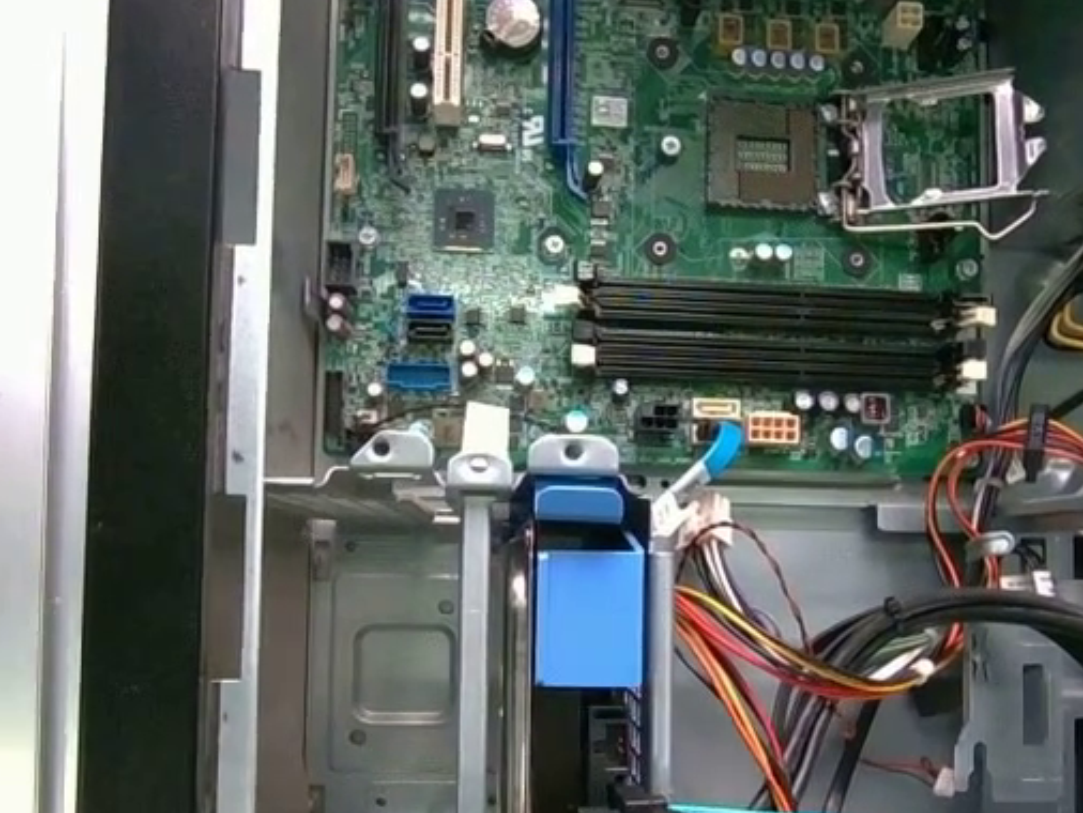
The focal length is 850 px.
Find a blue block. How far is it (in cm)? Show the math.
Pixel: (589, 591)
Edge pixels: (587, 686), (590, 549)
Size in the image = √((590 − 587)² + (686 − 549)²) = 137 px
Real size ≈ 2.6 cm
Distance from the camera = focal length × real size ÷ size in the image = 850 × 2.6 ÷ 137 = 16.1 cm
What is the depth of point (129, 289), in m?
0.142
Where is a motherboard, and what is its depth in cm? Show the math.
Pixel: (585, 234)
Edge pixels: (326, 239), (979, 239)
Size in the image = 979 − 326 = 653 px
Real size ≈ 24.5 cm
Distance from the camera = focal length × real size ÷ size in the image = 850 × 24.5 ÷ 653 = 31.9 cm
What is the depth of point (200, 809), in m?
0.142
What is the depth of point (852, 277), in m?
0.320
